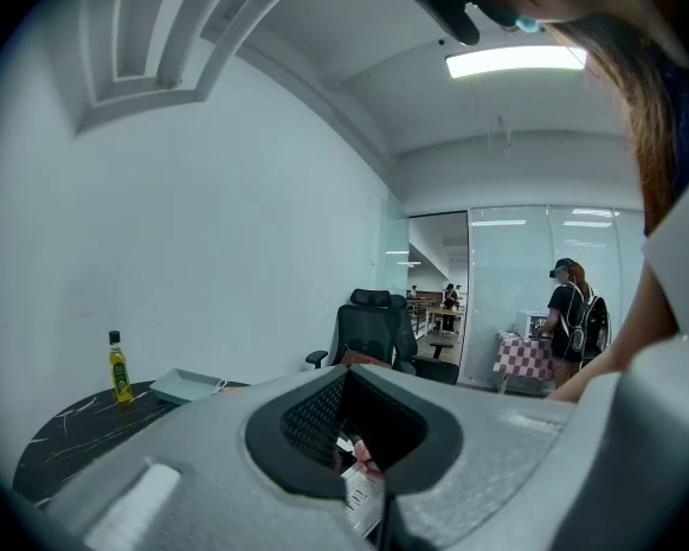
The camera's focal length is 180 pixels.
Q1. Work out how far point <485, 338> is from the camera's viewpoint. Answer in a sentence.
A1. Point <485, 338> sits about 1.91 m away.

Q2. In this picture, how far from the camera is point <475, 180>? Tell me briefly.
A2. Somewhere near 2.18 m.

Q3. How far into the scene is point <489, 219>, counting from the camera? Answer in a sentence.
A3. It's roughly 2.08 m from the lens.

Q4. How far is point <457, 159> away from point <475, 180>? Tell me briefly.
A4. Straight line: 0.50 m.

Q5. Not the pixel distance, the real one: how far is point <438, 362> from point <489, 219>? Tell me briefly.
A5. Around 2.15 m, point to point.

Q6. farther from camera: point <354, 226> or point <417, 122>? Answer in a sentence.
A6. The more distant is point <417, 122>.

